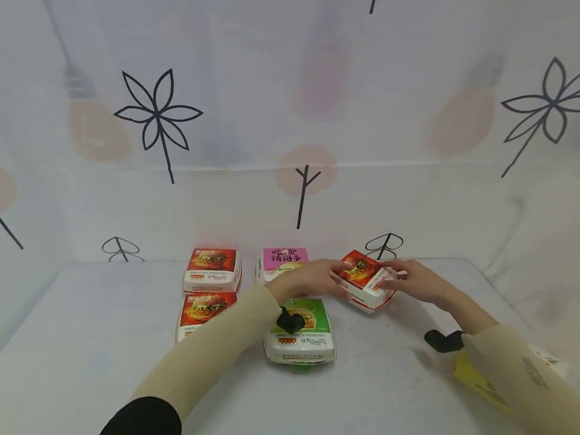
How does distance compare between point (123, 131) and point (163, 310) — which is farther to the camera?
point (163, 310)

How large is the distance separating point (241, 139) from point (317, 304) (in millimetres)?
358

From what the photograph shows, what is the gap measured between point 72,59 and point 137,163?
0.192 meters

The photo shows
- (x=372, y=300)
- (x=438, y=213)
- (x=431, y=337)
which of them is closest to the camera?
(x=431, y=337)

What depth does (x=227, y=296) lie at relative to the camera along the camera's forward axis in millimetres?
525

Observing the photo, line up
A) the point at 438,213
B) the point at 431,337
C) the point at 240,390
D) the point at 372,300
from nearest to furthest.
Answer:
the point at 240,390
the point at 431,337
the point at 372,300
the point at 438,213

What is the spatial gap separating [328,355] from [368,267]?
0.732ft

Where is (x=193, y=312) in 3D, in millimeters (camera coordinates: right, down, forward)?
(-173, 190, 491)

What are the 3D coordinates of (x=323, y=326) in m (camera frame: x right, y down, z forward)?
(0.056, 0.206, 0.499)

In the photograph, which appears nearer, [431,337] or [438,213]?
[431,337]

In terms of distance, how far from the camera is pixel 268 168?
535mm

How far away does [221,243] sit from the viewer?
640mm

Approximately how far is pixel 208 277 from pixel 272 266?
0.451ft

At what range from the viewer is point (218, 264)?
594mm

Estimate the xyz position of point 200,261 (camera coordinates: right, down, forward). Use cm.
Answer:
(-19.5, 10.6, 60.1)

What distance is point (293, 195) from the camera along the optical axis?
58.2cm

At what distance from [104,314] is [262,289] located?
386mm

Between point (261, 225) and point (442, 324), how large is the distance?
1.327 ft

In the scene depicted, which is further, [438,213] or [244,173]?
[438,213]

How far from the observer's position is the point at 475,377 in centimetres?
46.8

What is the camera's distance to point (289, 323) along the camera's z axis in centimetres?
43.8

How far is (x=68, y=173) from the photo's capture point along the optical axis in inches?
18.73

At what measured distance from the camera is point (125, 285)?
0.611 meters
